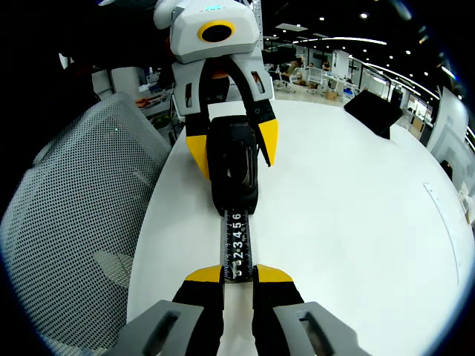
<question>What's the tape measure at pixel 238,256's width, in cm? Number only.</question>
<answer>2.2</answer>
